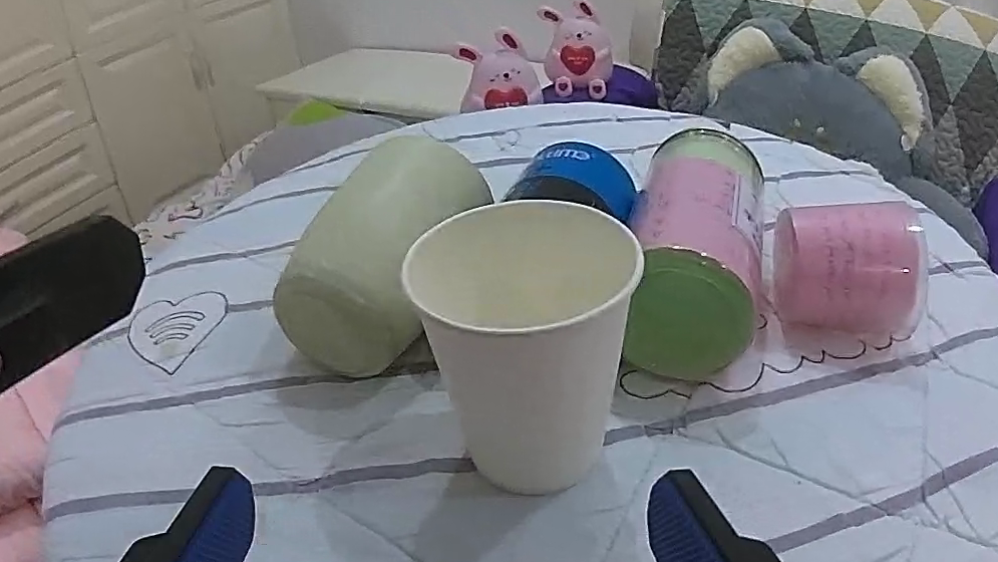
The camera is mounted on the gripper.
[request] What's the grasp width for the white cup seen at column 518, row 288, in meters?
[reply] Approximately 0.059 m
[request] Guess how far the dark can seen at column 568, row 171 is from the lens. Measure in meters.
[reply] Approximately 0.286 m
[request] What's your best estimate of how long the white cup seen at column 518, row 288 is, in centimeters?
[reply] Approximately 9.5 cm
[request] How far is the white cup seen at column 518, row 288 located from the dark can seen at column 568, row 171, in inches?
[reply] Approximately 3.8 in
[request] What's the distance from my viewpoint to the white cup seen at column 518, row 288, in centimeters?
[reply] Approximately 21.6 cm
